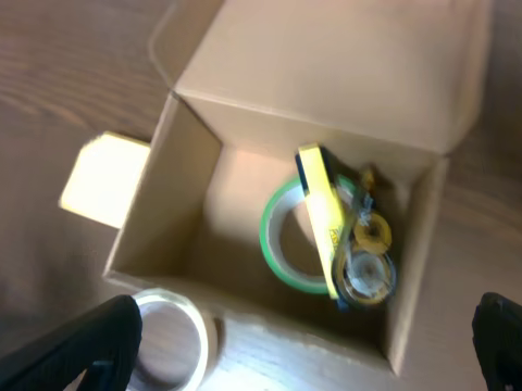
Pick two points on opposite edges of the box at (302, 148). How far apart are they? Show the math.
Actual size ≈ 19.5 cm
Opposite edges: (163, 110), (442, 187)
Size in pixels = √((442 − 163)² + (187 − 110)²) = 289 px
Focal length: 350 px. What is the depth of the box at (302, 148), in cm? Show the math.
Depth = focal length × actual size ÷ size in pixels = 350 × 19.5 ÷ 289 = 23.6 cm
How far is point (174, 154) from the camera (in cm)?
26.5
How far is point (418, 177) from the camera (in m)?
0.272
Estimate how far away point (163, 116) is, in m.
0.248
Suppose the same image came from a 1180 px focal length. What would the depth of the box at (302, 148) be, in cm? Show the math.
Depth = focal length × actual size ÷ size in pixels = 1180 × 19.5 ÷ 289 = 79.6 cm
